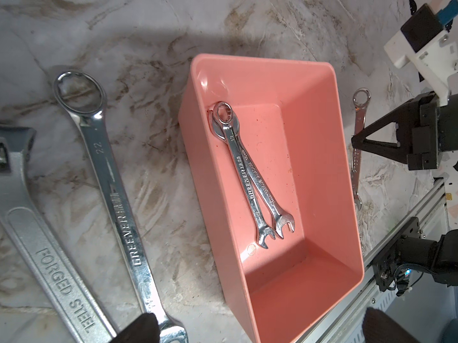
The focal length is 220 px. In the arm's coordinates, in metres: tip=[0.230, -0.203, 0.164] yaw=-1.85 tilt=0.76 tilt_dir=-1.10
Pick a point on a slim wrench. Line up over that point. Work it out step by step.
Slim wrench: at (361, 100)
Where the gripper would land: (176, 255)
Gap right in the picture ≈ 0.318 m
Gap up in the picture ≈ 0.226 m
Picture right, in the arm's axes = (cos(yaw), sin(yaw)) = (cos(-1.85), sin(-1.85)) = (-0.276, -0.961)
Picture up, in the arm's axes = (-sin(yaw), cos(yaw)) = (0.961, -0.276)
Move = gap right × picture right + gap up × picture up = 0.318 × (-0.276, -0.961) + 0.226 × (0.961, -0.276) = (0.129, -0.368) m
Goal = tip + move = (0.230, -0.203) + (0.129, -0.368) = (0.359, -0.571) m
Length of the move = √(0.129² + (-0.368)²) = 0.390 m
Lined up before moving (within 0.02 m)? 0.390 ≥ 0.02, so no
